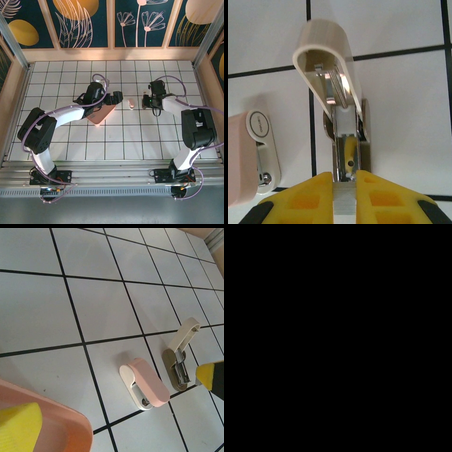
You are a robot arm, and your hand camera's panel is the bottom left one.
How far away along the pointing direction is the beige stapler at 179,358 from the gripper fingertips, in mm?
178 millimetres
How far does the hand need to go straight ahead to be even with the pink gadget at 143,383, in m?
0.107 metres
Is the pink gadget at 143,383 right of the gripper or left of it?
Right
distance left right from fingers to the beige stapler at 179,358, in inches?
Right by 2.7 inches
